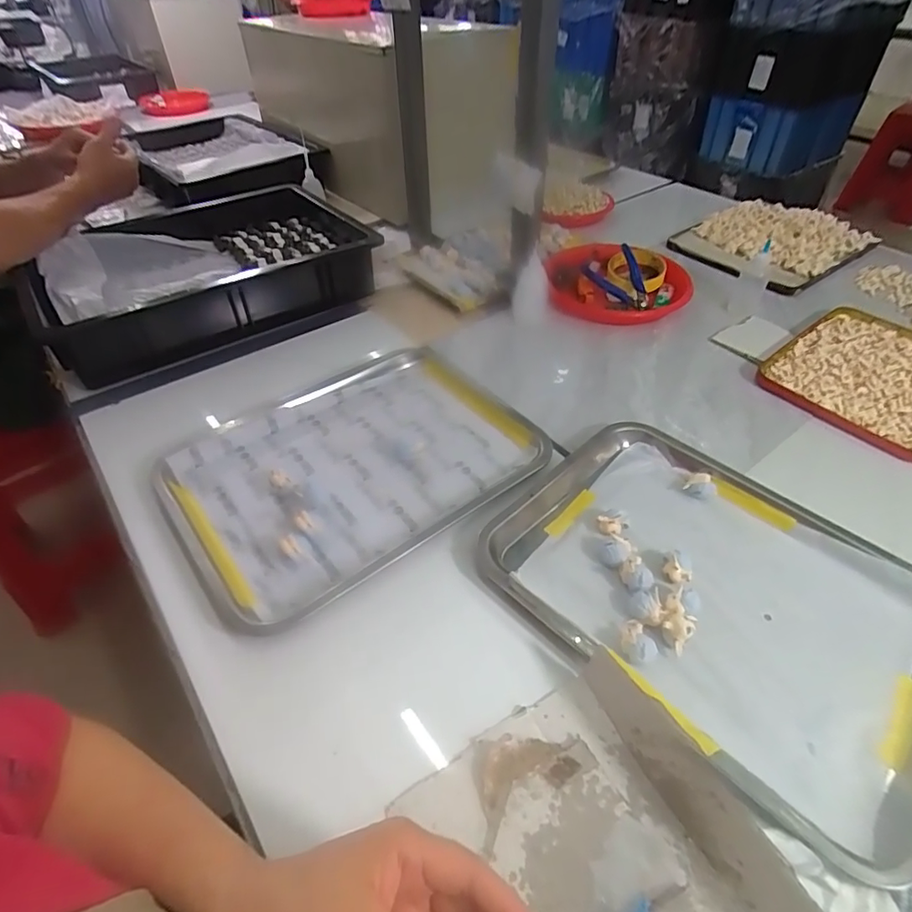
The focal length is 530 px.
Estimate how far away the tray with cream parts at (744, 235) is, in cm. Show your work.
Opposite edges: (667, 247), (879, 240)
True size ~ 37.3 cm
Size in pixels = sqrt((879 - 667)**2 + (247 - 240)**2) = 212 px
Depth = focal length * true size / size in pixels = 530 * 37.3 / 212 = 93.2 cm
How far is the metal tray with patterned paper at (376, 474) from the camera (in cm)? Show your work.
Opposite edges: (211, 603), (531, 423)
True size ~ 38.2 cm
Size in pixels = sqrt((531 - 211)**2 + (603 - 423)**2) = 367 px
Depth = focal length * true size / size in pixels = 530 * 38.2 / 367 = 55.2 cm
